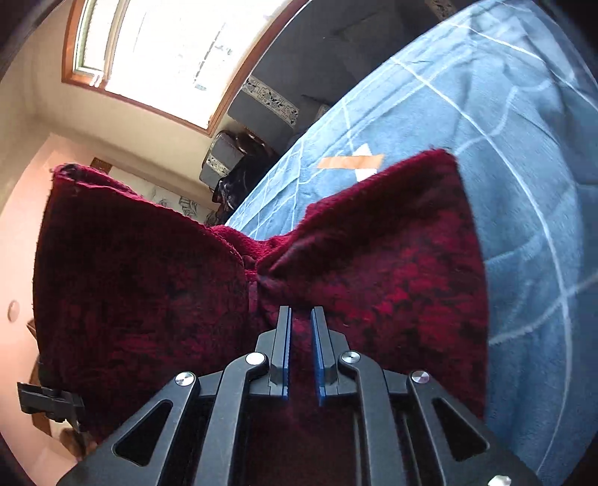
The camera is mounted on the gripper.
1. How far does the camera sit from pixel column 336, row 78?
about 82.3 centimeters
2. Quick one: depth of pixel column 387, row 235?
about 12.6 centimeters
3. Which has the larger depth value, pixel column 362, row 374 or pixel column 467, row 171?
pixel column 467, row 171
